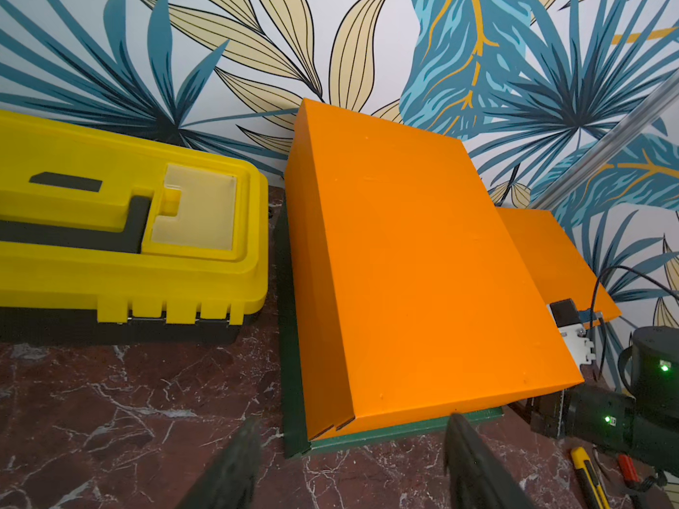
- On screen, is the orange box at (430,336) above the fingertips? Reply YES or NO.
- YES.
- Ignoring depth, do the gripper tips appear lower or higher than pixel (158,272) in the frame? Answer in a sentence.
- The gripper tips are lower in the frame.
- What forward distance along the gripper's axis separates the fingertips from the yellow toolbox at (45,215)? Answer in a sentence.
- The yellow toolbox lies ahead of the gripper tips, along the gripper axis, by 197 millimetres.
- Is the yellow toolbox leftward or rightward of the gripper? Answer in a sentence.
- To line up with the yellow toolbox, the gripper must shift left.
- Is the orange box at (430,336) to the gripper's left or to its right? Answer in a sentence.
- For alignment with the orange box at (430,336), the direction of travel is right.
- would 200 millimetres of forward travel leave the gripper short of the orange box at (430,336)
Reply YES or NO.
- NO.
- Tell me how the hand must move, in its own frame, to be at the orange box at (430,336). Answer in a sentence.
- The TCP reaches the orange box at (430,336) after a tool-frame translation of 66 millimetres right, 105 millimetres down and 154 millimetres forward.
